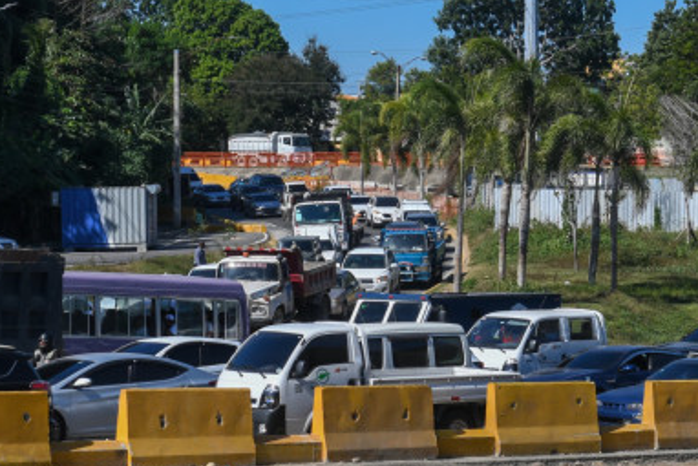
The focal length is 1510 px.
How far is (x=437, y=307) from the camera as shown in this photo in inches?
1203

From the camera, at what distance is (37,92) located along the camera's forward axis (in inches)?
2384

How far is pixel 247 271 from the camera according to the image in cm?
3681

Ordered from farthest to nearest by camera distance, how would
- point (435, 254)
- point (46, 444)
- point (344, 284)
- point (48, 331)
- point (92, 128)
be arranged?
point (92, 128) → point (435, 254) → point (344, 284) → point (48, 331) → point (46, 444)

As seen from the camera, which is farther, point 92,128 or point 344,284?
point 92,128

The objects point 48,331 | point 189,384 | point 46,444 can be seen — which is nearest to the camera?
point 46,444

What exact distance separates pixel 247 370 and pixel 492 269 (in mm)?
29753

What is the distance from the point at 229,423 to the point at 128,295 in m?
13.2

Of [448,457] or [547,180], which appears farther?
[547,180]

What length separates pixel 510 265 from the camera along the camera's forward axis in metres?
49.9

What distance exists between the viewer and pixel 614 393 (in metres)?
22.8

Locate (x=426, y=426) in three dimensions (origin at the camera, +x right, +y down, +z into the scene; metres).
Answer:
(1.01, 2.53, 19.60)

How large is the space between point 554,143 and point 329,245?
43.0 ft

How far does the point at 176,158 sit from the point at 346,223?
13596 millimetres

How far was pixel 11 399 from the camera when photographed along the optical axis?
17364 mm

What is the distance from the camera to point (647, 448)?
21189 millimetres

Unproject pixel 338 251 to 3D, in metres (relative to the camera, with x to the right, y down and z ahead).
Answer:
(-0.35, 0.64, 52.81)

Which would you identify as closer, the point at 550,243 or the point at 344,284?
the point at 344,284

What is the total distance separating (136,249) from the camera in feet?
187

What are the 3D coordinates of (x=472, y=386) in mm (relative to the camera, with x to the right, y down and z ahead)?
(1733, 2156, 21064)

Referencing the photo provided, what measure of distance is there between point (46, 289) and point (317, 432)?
1046 centimetres

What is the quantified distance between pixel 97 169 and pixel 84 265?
14.1 m

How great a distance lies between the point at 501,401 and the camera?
20.1 m
